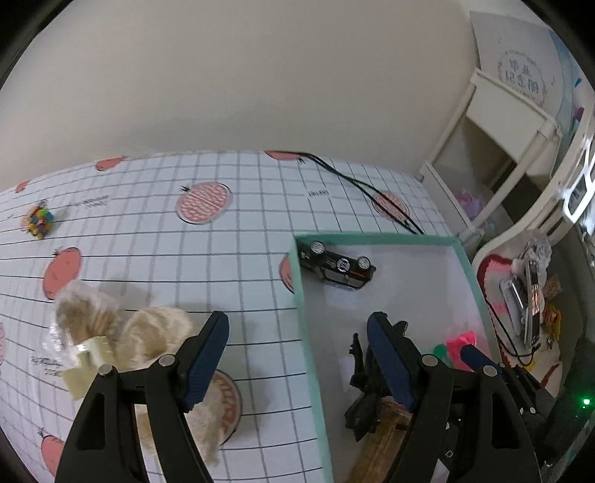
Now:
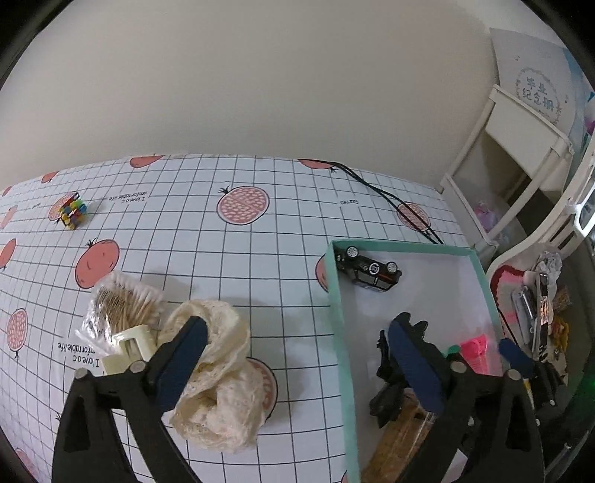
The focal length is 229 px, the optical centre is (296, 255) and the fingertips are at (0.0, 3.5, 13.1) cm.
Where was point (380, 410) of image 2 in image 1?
[357, 423]
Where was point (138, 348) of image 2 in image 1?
[96, 360]
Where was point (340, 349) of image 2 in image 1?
[307, 355]
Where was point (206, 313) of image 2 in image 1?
[162, 322]
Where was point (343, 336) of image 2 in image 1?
[307, 343]
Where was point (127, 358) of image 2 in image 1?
[87, 371]
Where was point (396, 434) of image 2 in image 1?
[376, 447]
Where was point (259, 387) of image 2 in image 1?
[215, 402]
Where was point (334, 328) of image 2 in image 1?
[301, 333]
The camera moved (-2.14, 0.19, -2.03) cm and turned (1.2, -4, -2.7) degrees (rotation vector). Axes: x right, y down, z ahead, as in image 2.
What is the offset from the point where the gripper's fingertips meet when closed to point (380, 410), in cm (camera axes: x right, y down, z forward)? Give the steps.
In image 1: (357, 423)
Lens distortion: large, but it has little effect on this depth
Without the rotation = (357, 423) rotated by (-1.2, 4, 2.7) degrees = (367, 437)
Shift in y = 437 - 410 = 27 px
Pixels from centre = 437 - 255 = 182 px
Depth = (focal length * move down - pixels from centre * move ahead) / shift = (229 * 0.19 - 182 * (-2.03)) / 27 = (43.51 - (-369.46)) / 27 = 412.97 / 27 = 15.3 cm
Right of the camera ≈ 7.2 cm
Down from the camera ≈ 13.3 cm
Offset = (right, down, depth) - fingertips = (7.2, 13.3, 15.3) - (0.0, 3.5, 13.1) = (7.2, 9.8, 2.2) cm
Would closing now pinch that exact spot? no
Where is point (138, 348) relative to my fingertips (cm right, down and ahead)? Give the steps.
In image 1: (96, 360)
Lens distortion: too large to triangulate
Depth ≈ 12.7 cm
Right of the camera ≈ -11.5 cm
Down from the camera ≈ 6.7 cm
Offset = (right, down, depth) - fingertips = (-11.5, 6.7, 12.7) - (0.0, 3.5, 13.1) = (-11.5, 3.2, -0.4) cm
Would closing now pinch that exact spot? no
